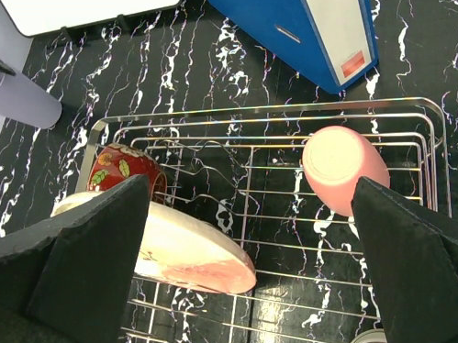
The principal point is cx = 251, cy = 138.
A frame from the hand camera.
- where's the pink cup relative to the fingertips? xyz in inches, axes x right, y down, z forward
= [2.9, -0.2, 5.8]
